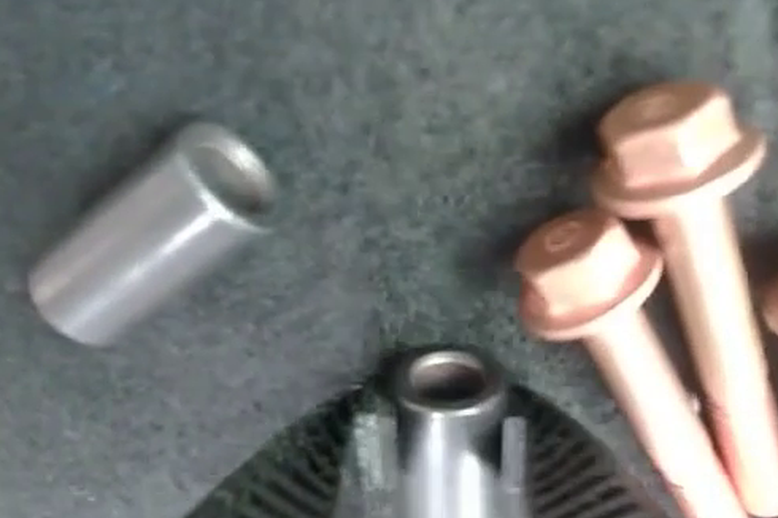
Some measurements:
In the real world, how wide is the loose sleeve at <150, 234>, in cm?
1.9 centimeters

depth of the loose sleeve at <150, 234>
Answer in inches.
4.7 inches

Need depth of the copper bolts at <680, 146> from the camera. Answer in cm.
10.6 centimeters

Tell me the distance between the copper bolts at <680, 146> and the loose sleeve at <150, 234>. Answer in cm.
8.5 centimeters

